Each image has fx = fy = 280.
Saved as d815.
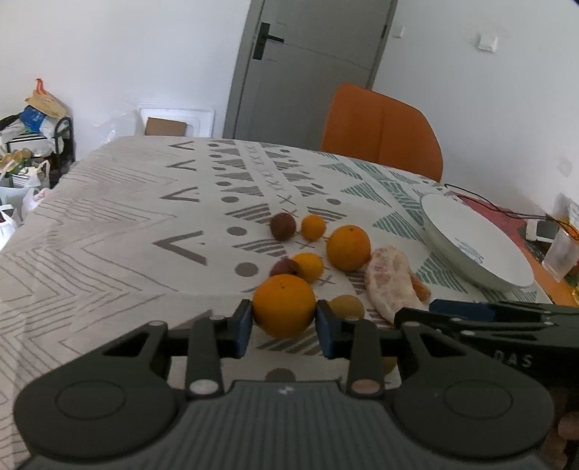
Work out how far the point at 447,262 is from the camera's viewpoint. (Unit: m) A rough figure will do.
0.30 meters
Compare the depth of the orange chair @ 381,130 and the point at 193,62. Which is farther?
the point at 193,62
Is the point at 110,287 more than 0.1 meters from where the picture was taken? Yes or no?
yes
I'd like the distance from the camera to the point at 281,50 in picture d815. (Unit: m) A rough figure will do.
1.33 meters
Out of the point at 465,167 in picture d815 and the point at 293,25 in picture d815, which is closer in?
the point at 465,167 in picture d815
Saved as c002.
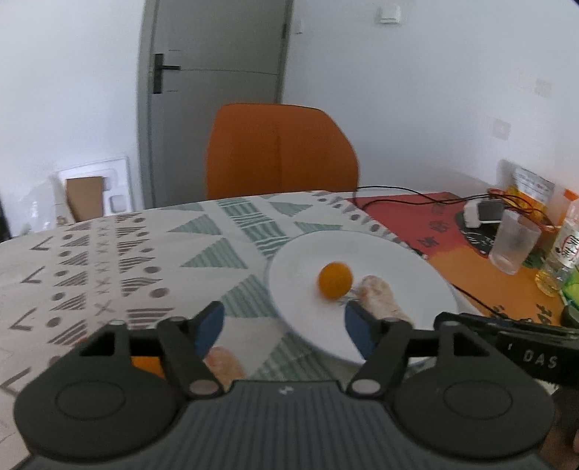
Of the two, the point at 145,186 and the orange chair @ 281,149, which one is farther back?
the point at 145,186
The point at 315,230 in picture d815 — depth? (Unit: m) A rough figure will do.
0.26 meters
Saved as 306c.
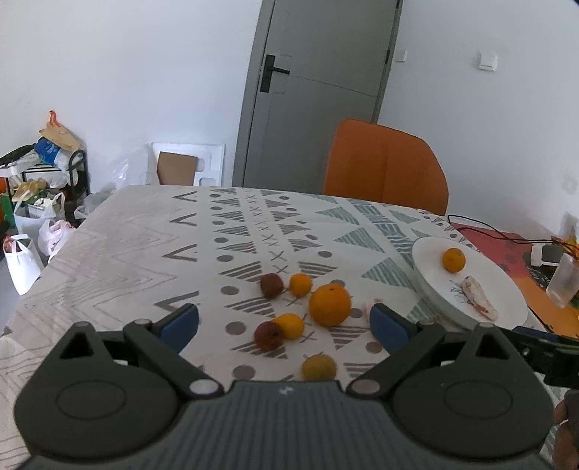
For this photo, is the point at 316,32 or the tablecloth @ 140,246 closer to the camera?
the tablecloth @ 140,246
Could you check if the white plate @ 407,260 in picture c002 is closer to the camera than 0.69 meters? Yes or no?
yes
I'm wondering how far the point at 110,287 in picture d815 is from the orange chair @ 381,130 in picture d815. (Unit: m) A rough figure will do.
0.85 meters
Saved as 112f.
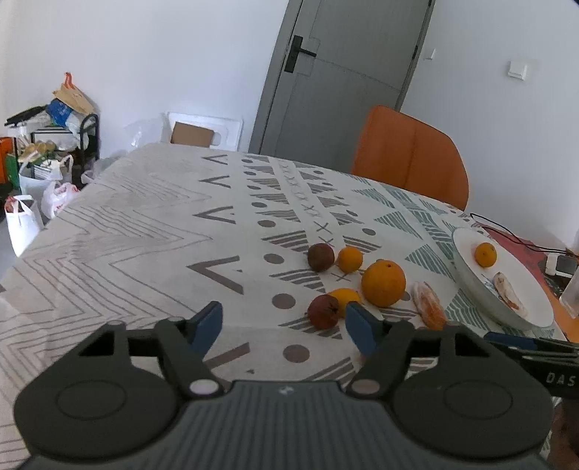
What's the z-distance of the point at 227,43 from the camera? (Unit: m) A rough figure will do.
1.23 meters
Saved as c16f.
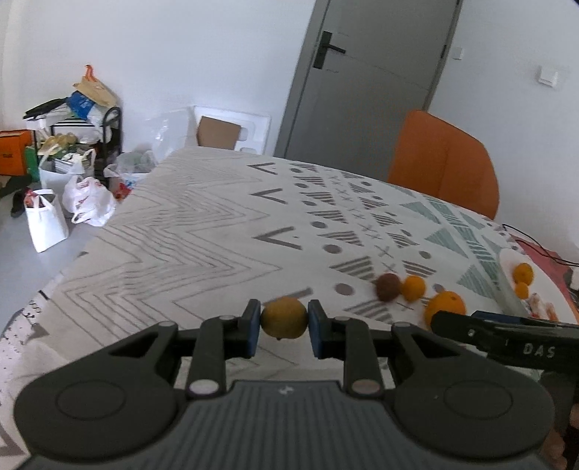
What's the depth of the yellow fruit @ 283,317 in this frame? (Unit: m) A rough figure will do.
0.13 meters
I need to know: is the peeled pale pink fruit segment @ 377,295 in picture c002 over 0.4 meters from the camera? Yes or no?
no
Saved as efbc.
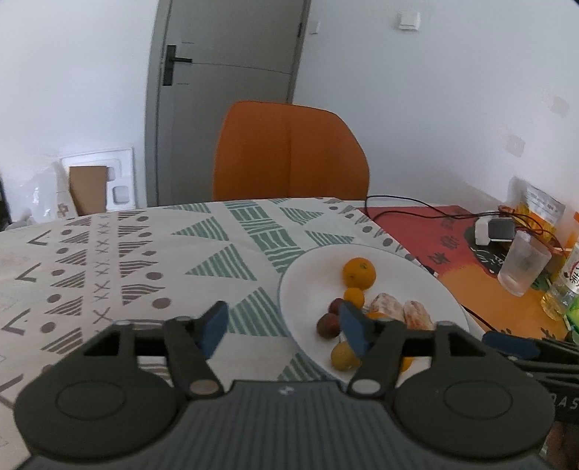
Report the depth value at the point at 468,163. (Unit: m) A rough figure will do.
0.71 meters
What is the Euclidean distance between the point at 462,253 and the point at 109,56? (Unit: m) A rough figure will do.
1.67 meters
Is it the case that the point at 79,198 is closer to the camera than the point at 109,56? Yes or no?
no
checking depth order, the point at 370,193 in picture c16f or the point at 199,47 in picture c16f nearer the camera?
the point at 370,193 in picture c16f
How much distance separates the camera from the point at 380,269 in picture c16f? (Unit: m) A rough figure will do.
0.26 meters
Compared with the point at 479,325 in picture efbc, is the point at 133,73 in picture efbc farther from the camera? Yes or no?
yes
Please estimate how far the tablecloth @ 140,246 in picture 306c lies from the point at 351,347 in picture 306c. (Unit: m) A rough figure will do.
0.26 meters
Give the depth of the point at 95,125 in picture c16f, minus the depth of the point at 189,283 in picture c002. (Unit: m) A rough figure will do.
0.87 meters
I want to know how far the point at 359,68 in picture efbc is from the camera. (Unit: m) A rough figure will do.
1.06 meters
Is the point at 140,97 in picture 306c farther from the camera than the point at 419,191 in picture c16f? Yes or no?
yes
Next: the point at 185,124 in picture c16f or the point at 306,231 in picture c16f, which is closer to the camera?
the point at 306,231 in picture c16f
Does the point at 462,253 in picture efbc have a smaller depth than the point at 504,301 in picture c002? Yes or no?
no
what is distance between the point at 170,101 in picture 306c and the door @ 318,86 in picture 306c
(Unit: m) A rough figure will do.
0.88 meters
